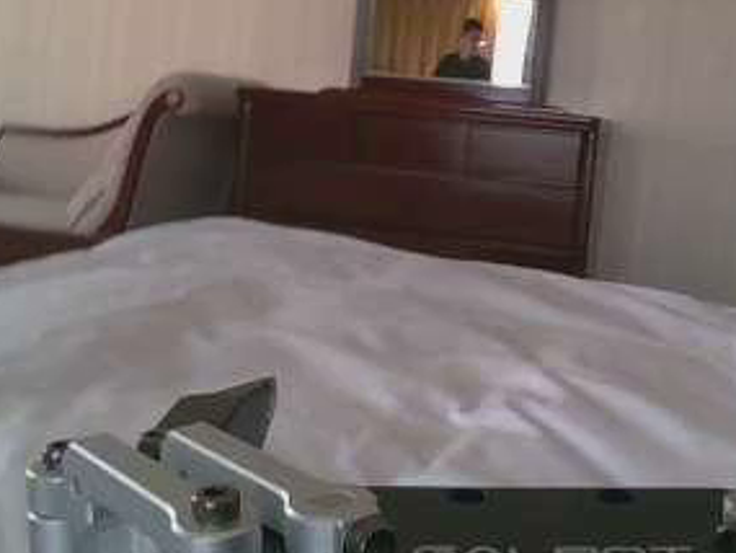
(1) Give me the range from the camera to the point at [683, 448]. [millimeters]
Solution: Maybe 724 mm.
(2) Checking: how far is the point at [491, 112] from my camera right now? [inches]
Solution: Maybe 120.2 in.
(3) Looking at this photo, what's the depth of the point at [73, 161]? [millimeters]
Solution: Approximately 3886 mm.
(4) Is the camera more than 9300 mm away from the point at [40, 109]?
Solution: No
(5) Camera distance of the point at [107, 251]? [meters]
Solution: Maybe 1.435 m.
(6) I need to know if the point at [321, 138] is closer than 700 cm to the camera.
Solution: Yes
